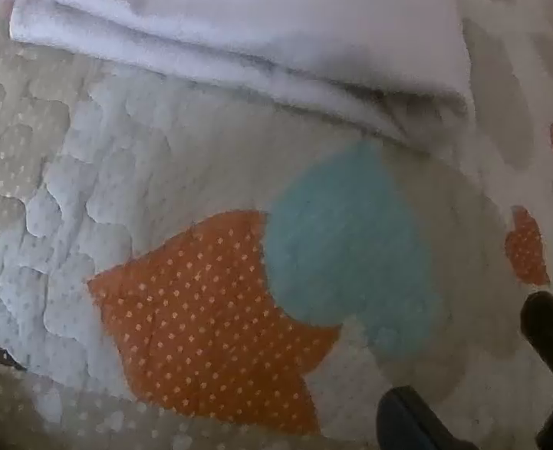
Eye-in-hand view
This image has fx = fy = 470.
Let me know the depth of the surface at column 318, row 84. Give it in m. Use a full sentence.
The surface at column 318, row 84 appears at a camera distance of 0.213 meters.

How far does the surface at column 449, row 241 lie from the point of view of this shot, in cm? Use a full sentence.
In this image, the depth of the surface at column 449, row 241 is roughly 22.1 centimeters.

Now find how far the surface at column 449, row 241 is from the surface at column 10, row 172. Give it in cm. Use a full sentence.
A string stretched from the surface at column 10, row 172 to the surface at column 449, row 241 would measure 20.0 centimeters.

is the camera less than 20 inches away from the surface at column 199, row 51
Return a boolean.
True

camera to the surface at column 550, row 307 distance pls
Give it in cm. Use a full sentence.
The depth of the surface at column 550, row 307 is 15.7 centimeters.

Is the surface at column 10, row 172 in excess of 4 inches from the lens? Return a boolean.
True

